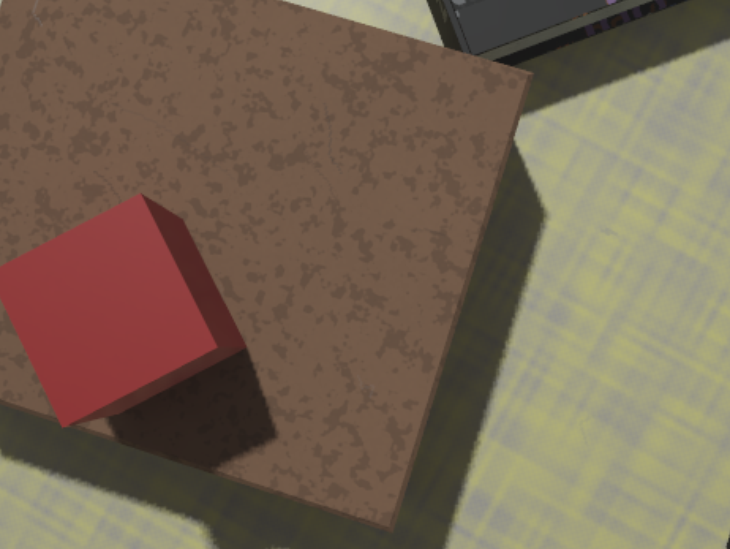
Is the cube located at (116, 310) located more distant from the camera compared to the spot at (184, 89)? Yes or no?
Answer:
no
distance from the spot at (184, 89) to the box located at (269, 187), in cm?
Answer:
around 2.0 centimetres
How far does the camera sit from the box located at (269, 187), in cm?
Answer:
around 12.4 centimetres
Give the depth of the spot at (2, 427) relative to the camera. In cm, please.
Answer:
around 15.2 centimetres
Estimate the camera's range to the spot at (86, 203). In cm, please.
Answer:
around 12.5 centimetres
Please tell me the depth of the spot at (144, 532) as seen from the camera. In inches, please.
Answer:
around 5.9 inches
